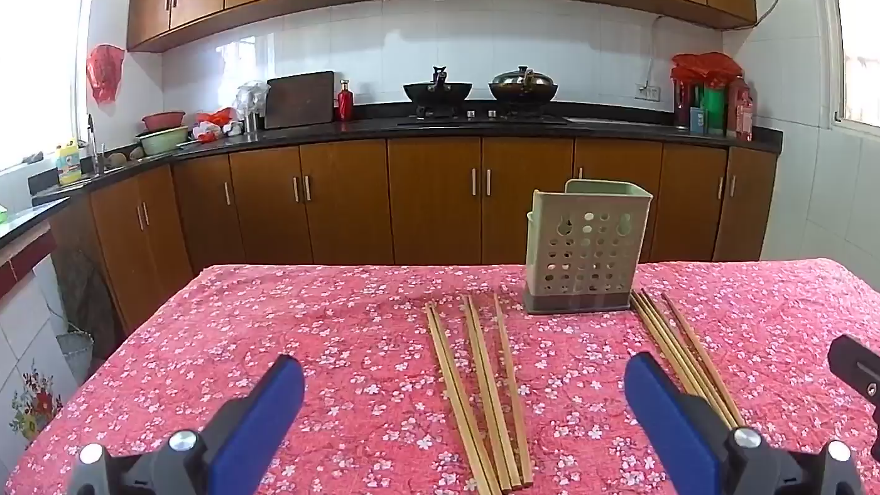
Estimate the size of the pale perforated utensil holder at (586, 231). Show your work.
True size ≈ 14.6 cm
Edges: (584, 312), (591, 180)
Apparent size = √((591 − 584)² + (312 − 180)²) = 132 px
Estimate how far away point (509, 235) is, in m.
1.533
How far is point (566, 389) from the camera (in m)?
0.293
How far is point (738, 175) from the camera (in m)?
1.422
